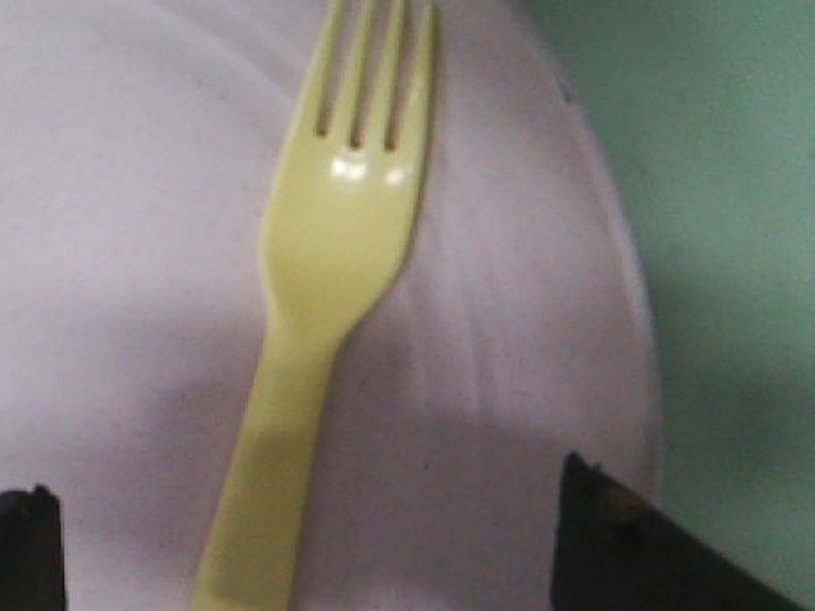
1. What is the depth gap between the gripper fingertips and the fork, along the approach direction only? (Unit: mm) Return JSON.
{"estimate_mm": 52}
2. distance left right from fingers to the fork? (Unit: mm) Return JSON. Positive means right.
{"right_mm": 8}
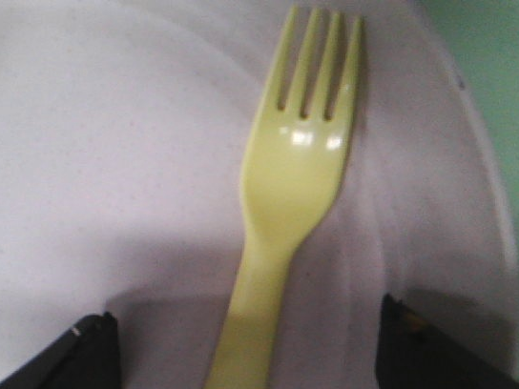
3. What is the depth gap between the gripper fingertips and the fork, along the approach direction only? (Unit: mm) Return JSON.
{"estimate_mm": 15}
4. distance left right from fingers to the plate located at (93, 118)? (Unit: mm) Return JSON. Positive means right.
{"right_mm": -41}
